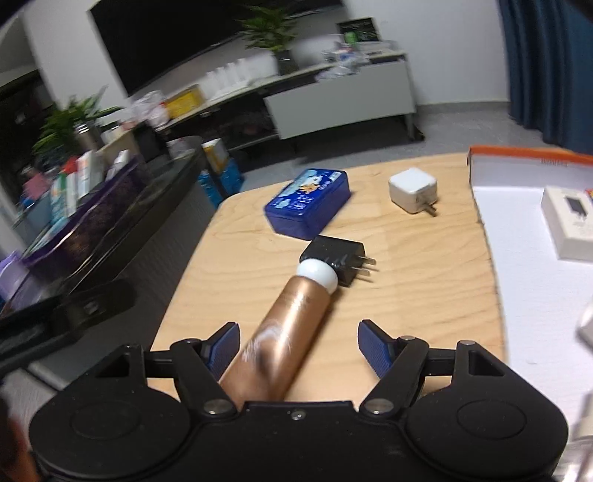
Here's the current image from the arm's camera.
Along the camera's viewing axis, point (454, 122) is 121.4 centimetres out.
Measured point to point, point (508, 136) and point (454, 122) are 32.8 centimetres apart.
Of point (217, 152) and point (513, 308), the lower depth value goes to point (513, 308).
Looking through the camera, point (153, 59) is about 112.7 centimetres away.
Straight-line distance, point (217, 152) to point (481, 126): 137.5 centimetres.
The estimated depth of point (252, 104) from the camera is 113.8 centimetres.
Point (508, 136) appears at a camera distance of 99.2 centimetres.
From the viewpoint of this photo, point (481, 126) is 111.5 centimetres away.
